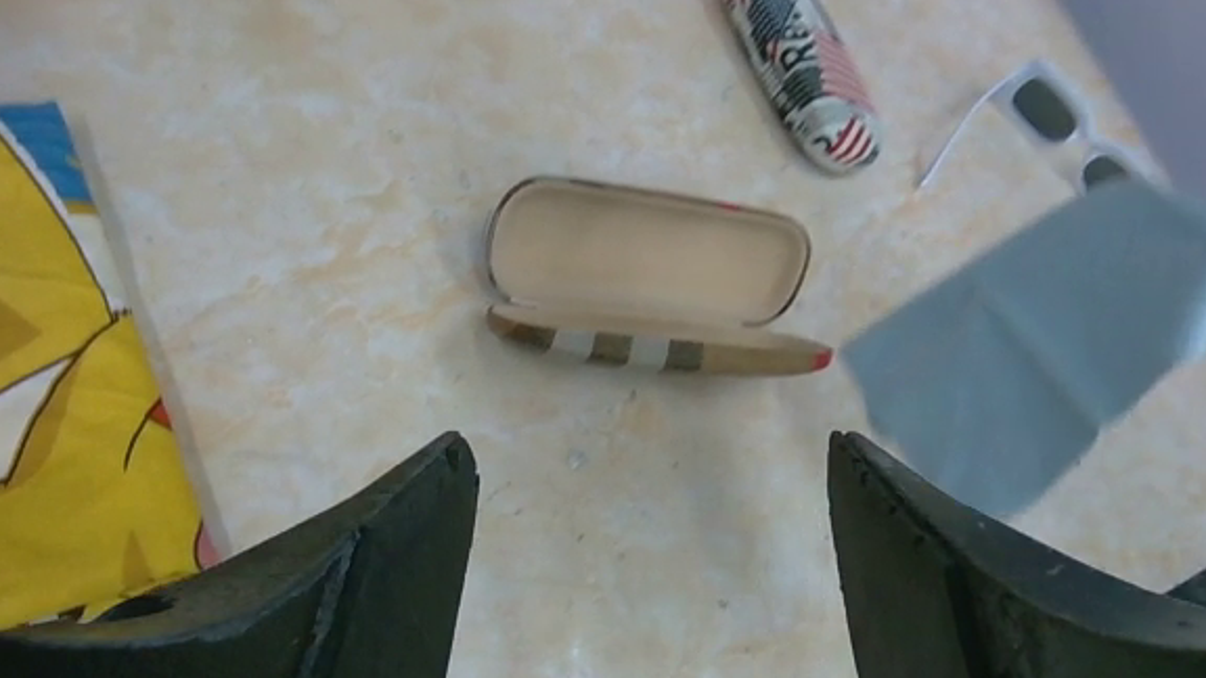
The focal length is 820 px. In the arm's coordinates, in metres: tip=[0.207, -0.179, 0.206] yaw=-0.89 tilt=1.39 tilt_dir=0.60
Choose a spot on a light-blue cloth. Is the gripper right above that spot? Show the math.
Light-blue cloth: at (1001, 369)
Going straight down, the gripper lands at: (452, 631)
Offset right in the picture ≈ 0.113 m
Offset up in the picture ≈ 0.049 m
Picture right, in the arm's axes = (cos(yaw), sin(yaw)) = (cos(-0.89), sin(-0.89)) = (0.629, -0.777)
Picture up, in the arm's axes = (-sin(yaw), cos(yaw)) = (0.777, 0.629)
Move = offset right · picture right + offset up · picture up = 0.113 · (0.629, -0.777) + 0.049 · (0.777, 0.629) = (0.109, -0.057) m
New position = tip + move = (0.207, -0.179) + (0.109, -0.057) = (0.316, -0.236) m
Length of the move = √(0.109² + (-0.057)²) = 0.123 m
Lined up (within 0.02 m)? 0.123 ≥ 0.02, so no
